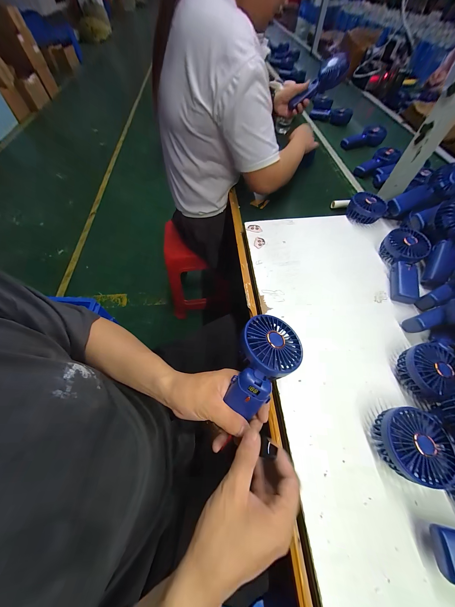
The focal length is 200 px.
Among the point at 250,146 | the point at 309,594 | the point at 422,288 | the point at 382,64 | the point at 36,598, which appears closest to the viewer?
the point at 36,598

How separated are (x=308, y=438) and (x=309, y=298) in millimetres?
249

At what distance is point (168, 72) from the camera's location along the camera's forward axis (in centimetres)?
59.1

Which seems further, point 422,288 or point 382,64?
point 382,64

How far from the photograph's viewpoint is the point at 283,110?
2.398 ft

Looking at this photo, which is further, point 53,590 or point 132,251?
point 132,251

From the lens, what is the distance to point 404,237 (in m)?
0.465

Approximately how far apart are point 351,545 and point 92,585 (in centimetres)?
28.7

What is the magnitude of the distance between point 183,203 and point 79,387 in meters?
0.653

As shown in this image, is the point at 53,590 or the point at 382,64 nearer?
the point at 53,590

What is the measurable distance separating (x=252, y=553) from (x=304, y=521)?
13.6 centimetres

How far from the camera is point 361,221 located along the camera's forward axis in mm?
543

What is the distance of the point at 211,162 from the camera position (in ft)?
1.929

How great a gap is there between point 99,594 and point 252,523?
0.173m

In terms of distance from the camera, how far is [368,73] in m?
1.312

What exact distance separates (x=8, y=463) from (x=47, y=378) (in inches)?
2.71

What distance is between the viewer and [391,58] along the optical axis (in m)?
1.312

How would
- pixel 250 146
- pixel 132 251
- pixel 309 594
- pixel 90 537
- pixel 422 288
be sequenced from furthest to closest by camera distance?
pixel 132 251, pixel 250 146, pixel 422 288, pixel 309 594, pixel 90 537

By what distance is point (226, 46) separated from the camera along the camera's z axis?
1.321ft

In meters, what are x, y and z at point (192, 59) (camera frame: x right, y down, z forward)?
(-0.093, -0.654, 0.541)

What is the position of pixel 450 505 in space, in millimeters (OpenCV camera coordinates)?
(292, 264, 264)

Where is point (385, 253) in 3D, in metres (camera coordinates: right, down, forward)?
(0.370, -0.117, 0.473)

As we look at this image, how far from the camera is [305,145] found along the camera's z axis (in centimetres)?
64.7
